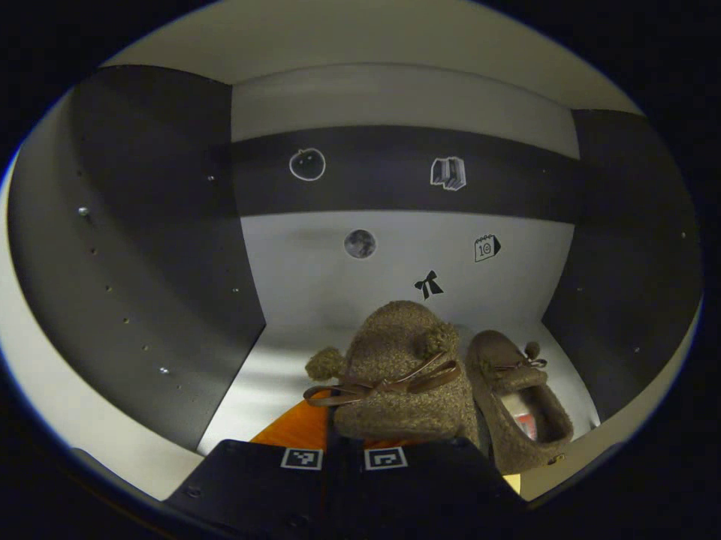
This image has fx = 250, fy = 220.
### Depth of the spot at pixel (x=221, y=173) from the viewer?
228 mm

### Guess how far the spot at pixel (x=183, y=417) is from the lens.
139 mm

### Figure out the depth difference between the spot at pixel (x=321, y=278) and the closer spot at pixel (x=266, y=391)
73 mm

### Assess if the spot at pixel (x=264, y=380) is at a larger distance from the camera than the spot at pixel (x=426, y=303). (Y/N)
N

